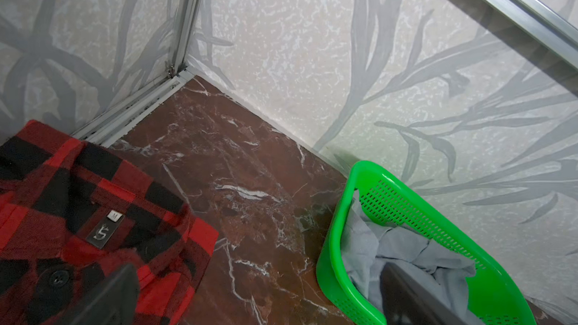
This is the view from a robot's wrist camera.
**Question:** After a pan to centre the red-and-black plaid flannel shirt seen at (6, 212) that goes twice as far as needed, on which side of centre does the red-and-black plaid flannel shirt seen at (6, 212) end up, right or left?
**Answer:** right

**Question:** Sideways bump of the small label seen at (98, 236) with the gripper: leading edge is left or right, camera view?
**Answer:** left

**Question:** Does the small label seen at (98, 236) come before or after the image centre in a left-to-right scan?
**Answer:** before

